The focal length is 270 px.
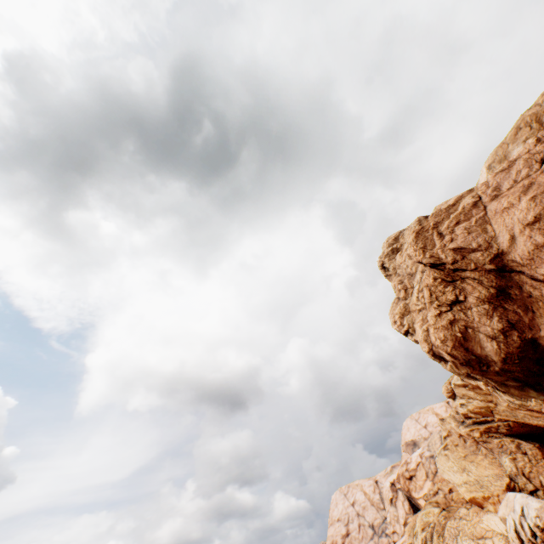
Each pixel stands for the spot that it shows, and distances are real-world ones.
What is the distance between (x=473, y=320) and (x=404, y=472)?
85.1m

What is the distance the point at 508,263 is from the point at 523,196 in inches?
148

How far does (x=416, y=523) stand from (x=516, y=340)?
7008cm

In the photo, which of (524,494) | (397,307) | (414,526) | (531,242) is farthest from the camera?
(414,526)

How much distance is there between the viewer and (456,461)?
5809cm

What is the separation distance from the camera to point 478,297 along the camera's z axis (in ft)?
56.4

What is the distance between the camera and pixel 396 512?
77.8m

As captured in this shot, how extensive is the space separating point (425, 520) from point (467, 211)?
7375 cm

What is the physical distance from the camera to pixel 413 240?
813 inches

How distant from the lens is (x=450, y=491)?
63.0m

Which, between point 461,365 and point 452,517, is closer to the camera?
point 461,365

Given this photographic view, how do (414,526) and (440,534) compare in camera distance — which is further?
(414,526)

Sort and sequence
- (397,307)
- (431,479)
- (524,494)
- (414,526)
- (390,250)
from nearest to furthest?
(397,307) → (390,250) → (524,494) → (414,526) → (431,479)

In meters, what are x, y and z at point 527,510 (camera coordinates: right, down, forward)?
(39.26, 36.65, 41.81)

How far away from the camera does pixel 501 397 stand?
1453 inches

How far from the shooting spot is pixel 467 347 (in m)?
17.9

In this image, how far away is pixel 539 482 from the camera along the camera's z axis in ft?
146

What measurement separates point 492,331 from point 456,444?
5936 cm

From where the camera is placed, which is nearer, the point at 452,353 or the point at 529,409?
the point at 452,353

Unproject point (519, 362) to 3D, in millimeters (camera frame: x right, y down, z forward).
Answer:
(14831, 5419, 16281)

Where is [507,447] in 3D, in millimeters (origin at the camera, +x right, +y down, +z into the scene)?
(40503, 30249, 46875)

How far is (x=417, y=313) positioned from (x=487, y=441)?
155 feet

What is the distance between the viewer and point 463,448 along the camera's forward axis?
2237 inches
